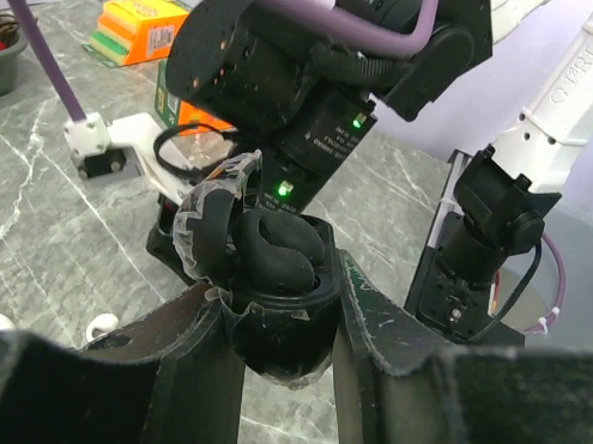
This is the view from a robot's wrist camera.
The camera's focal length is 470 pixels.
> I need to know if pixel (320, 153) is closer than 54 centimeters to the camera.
yep
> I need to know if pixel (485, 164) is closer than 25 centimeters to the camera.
nope
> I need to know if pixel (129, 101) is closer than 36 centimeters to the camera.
nope
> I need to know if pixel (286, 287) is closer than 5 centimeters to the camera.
nope
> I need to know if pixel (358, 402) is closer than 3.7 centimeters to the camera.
nope
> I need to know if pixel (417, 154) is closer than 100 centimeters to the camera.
yep
